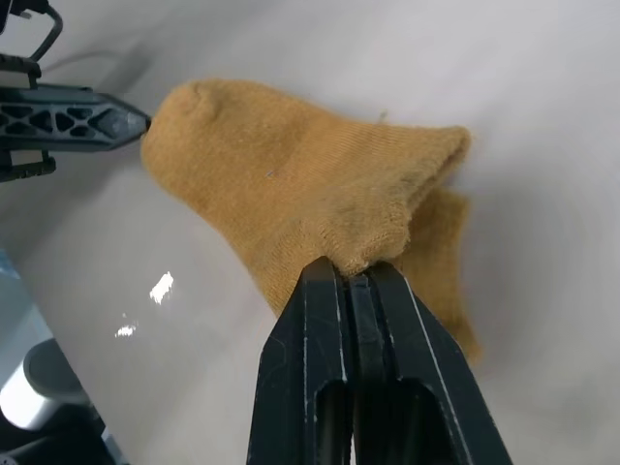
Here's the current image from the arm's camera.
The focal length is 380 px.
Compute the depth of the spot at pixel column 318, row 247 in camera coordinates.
about 9.2cm
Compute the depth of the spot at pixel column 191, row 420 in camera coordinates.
about 17.6cm
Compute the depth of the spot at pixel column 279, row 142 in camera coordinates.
about 16.7cm
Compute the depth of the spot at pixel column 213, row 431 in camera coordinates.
about 17.0cm
